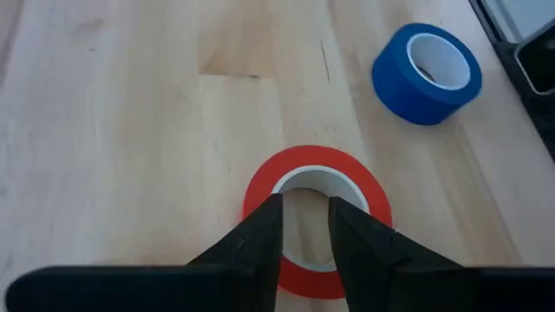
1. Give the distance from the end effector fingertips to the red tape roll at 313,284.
2.9 centimetres
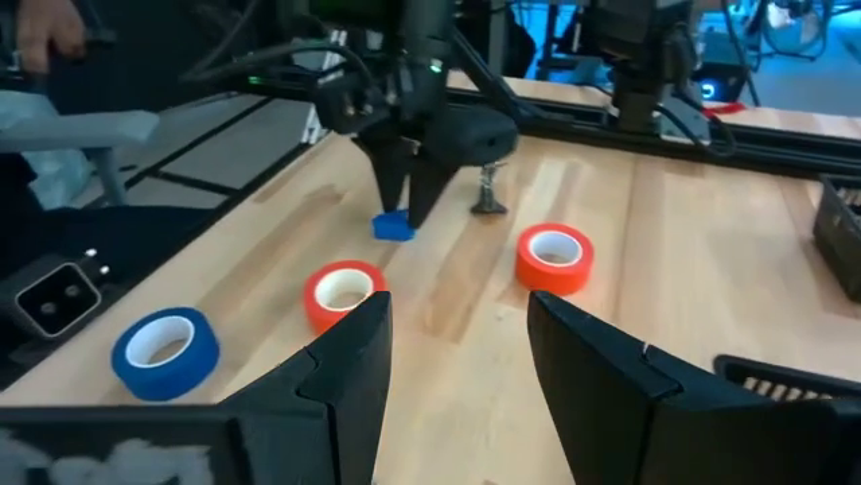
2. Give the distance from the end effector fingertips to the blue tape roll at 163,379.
25.2 centimetres
